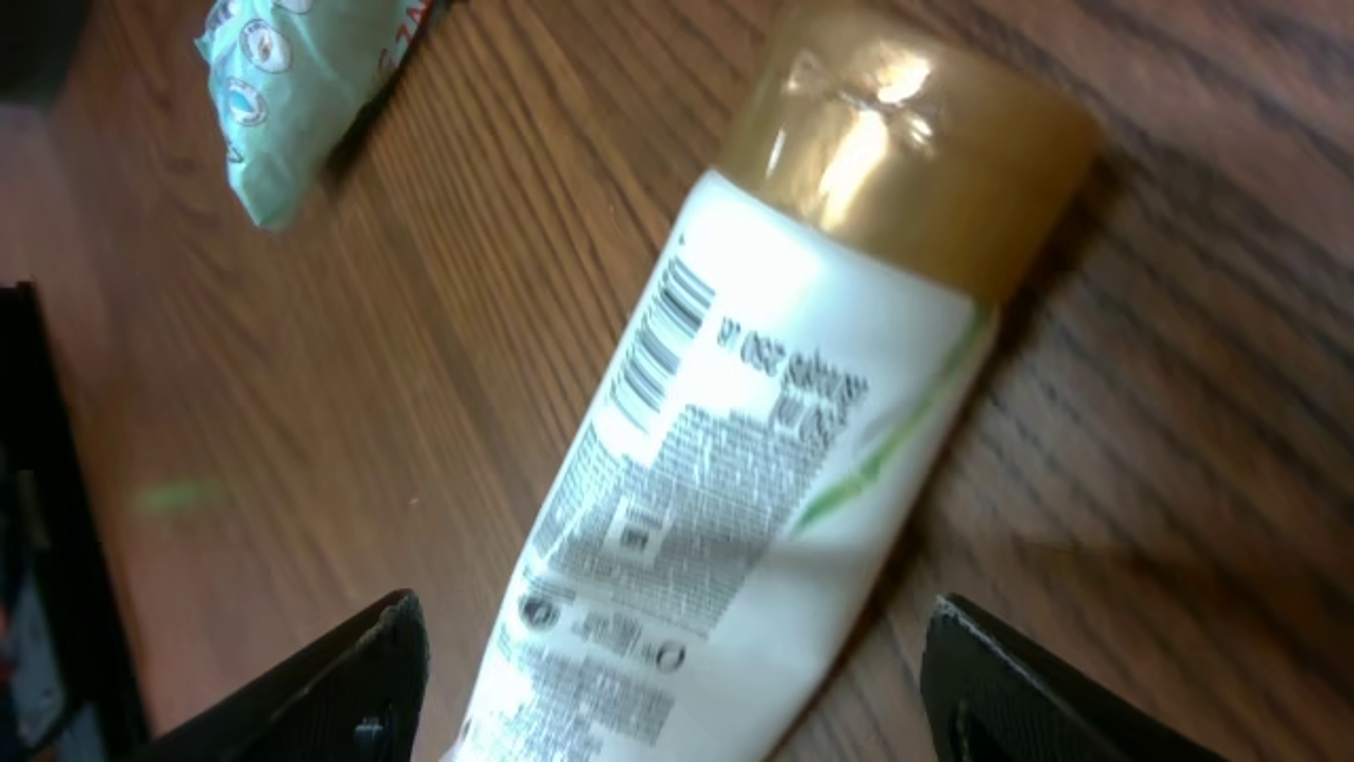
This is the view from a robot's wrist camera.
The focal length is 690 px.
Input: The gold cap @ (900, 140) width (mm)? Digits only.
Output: 27
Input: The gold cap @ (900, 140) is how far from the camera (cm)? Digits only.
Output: 8.9
